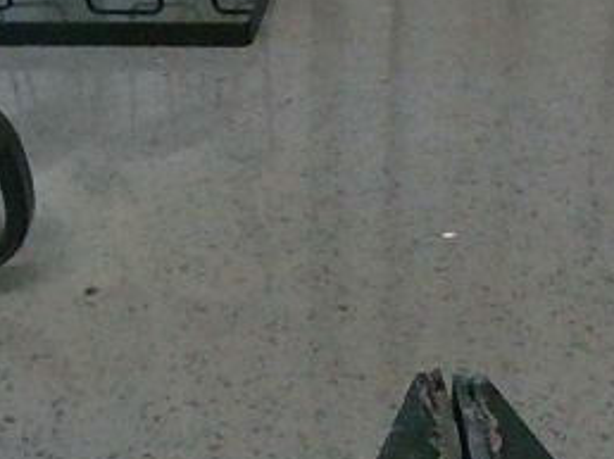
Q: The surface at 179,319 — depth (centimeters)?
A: 31.1 cm.
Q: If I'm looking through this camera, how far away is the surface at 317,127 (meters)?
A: 0.426 m.
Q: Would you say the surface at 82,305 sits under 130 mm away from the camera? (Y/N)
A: N.
